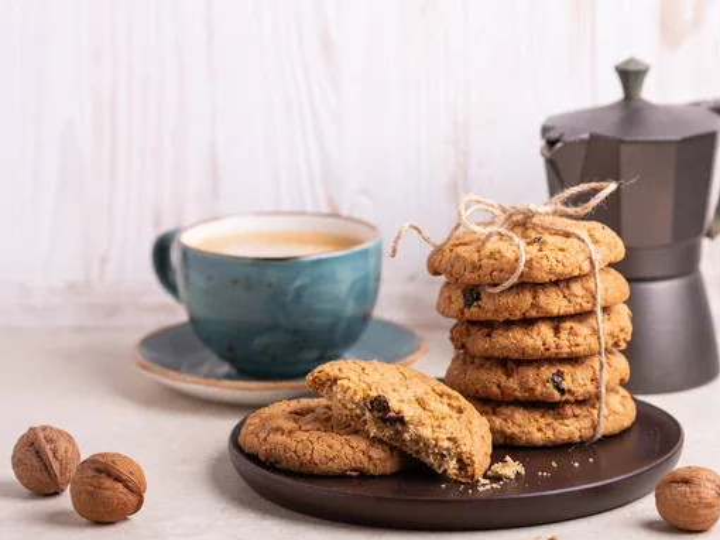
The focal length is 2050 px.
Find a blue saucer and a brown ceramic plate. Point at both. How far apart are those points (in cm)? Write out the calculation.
Blue saucer: at (246, 390), depth ~ 109.6 cm
Brown ceramic plate: at (492, 506), depth ~ 92.7 cm
Gap in the image plane ~ 13.3 cm
Depth gap = 109.6 - 92.7 = 16.9 cm
Total distance = sqrt(gap in the image plane**2 + depth gap**2) = sqrt(13.3**2 + 16.9**2) = 21.5 cm
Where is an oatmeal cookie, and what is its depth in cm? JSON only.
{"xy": [532, 298], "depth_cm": 98.7}
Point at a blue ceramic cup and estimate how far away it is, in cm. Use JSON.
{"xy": [274, 286], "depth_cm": 110.9}
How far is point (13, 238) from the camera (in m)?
1.292
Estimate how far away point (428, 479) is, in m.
0.954
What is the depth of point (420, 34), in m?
1.246
